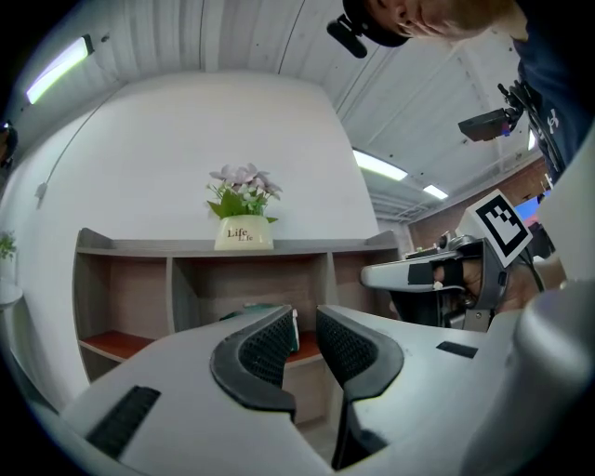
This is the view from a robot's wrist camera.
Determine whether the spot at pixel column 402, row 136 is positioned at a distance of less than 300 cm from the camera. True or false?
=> True
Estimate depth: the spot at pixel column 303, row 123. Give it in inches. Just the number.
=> 25.6
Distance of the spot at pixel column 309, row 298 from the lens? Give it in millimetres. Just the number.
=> 374
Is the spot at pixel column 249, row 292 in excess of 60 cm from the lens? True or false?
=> False
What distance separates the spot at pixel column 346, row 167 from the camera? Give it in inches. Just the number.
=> 24.8
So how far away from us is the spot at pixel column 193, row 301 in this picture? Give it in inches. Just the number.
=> 10.2
